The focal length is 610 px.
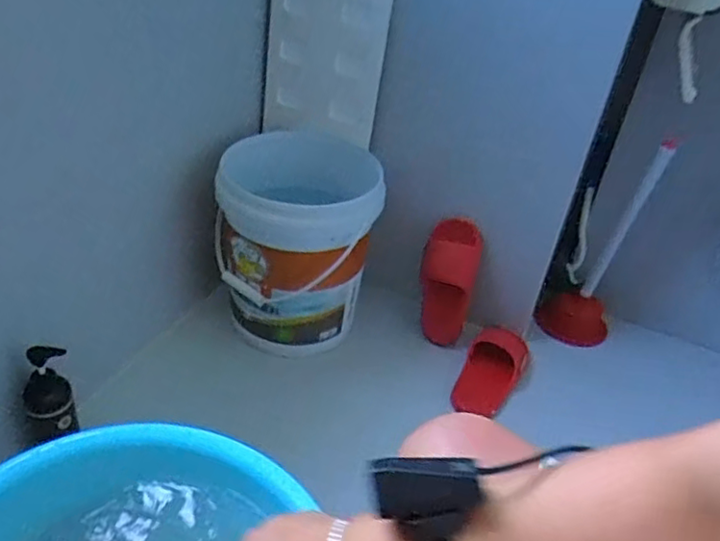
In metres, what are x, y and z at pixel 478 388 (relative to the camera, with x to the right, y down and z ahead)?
(0.232, 0.232, 1.226)

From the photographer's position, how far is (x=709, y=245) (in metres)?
1.300

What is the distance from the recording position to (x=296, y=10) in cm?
113.6

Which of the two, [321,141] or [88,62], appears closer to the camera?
[88,62]

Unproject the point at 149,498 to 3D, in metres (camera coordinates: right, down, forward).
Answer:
(-0.197, 0.212, 0.562)

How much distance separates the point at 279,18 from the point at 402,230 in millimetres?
472

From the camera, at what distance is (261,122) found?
125.0 cm

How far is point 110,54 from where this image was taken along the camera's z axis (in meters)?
1.130

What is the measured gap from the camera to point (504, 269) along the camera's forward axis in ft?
4.366

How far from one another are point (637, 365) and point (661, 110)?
556mm

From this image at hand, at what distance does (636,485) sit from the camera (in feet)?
1.233

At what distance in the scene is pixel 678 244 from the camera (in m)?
1.311

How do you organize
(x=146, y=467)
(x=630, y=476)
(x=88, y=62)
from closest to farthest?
1. (x=630, y=476)
2. (x=146, y=467)
3. (x=88, y=62)

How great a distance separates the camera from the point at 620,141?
4.597 feet

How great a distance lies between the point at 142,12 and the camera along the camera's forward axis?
1.083 meters

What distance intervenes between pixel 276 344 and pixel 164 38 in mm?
618

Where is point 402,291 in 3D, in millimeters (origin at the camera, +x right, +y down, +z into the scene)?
(89, 44, 1322)

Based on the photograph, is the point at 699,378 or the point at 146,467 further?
the point at 699,378

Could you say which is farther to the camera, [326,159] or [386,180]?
[326,159]

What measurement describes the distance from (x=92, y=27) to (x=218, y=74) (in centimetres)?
23.9

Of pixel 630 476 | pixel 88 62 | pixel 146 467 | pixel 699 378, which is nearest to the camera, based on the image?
pixel 630 476

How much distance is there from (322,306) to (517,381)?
0.435 meters

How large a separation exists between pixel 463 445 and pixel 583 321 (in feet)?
3.077
